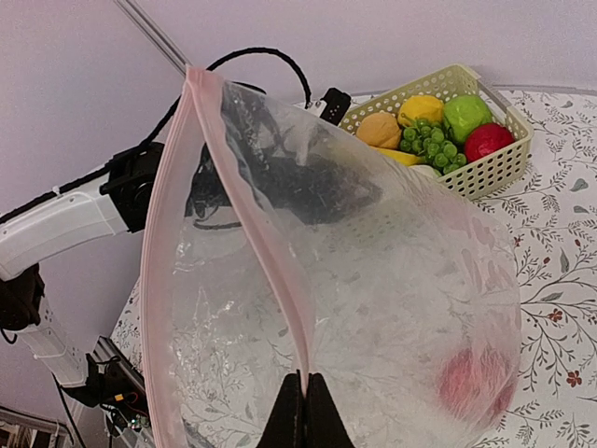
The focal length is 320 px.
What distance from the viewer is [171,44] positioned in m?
0.72

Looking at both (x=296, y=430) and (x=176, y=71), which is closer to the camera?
(x=296, y=430)

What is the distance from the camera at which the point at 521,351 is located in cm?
26.8

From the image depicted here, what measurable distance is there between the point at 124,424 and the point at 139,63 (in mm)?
847

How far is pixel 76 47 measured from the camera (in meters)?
0.54

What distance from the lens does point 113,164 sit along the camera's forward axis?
0.892ft

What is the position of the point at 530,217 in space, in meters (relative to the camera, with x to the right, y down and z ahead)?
(0.295, -0.007, 0.335)

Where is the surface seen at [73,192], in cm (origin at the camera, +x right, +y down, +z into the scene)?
(-21.8, -2.8, 25.2)

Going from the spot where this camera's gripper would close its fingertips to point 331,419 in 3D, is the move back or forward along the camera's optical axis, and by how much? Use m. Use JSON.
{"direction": "back", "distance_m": 0.026}

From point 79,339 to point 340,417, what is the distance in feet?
2.73

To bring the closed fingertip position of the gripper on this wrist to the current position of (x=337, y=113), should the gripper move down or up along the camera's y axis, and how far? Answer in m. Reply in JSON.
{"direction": "up", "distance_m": 0.167}

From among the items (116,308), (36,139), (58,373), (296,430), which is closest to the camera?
(296,430)

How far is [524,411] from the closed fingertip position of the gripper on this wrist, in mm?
307

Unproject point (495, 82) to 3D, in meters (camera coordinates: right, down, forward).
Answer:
(0.360, -0.257, 0.470)

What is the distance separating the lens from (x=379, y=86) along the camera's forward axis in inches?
24.28

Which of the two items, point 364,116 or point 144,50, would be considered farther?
point 144,50

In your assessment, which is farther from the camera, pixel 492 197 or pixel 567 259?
pixel 492 197

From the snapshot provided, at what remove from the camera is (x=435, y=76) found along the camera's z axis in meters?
0.44

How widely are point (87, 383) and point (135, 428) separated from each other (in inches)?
5.08

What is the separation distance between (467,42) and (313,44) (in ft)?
1.00

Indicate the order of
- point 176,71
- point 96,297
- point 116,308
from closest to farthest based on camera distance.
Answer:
1. point 96,297
2. point 116,308
3. point 176,71

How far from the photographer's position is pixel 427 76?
0.44 meters

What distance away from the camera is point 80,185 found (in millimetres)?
258

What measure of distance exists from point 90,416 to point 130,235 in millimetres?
473

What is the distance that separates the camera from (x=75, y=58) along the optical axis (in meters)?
0.55

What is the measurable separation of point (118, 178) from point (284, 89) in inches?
22.58

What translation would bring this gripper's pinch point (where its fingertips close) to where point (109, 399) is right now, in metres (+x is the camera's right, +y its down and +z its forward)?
(-0.362, 0.283, 0.369)
